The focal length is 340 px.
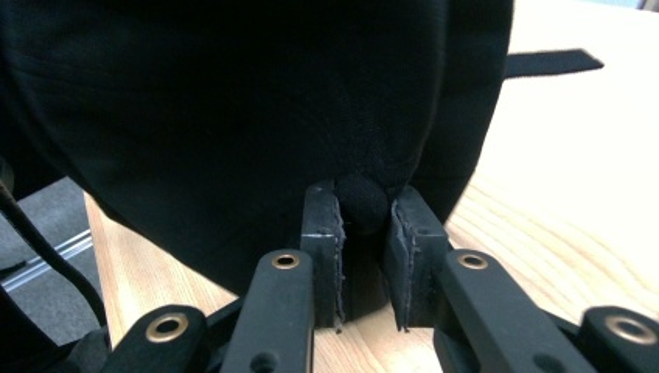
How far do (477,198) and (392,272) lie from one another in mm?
173

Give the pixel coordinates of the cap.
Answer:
[233, 100]

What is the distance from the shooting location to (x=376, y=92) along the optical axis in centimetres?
8.4

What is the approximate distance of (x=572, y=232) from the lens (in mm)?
203

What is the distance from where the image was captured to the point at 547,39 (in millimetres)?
370

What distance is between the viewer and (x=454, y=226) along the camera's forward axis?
221 mm

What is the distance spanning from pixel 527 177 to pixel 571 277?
7.8cm

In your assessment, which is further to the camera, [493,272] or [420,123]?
[420,123]

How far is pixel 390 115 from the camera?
0.086 m

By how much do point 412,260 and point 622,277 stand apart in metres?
0.177

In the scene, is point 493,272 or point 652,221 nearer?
point 493,272

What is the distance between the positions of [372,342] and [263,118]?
0.457ft

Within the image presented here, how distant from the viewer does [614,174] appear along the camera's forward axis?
0.227 m

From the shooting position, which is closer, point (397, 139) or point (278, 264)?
point (278, 264)

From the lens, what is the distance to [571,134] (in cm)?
26.2

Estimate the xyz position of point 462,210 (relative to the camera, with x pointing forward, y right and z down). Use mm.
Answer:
(228, 90, 17)

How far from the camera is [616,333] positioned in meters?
0.050

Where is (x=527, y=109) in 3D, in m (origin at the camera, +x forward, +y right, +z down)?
(0.293, 0.173, -0.067)
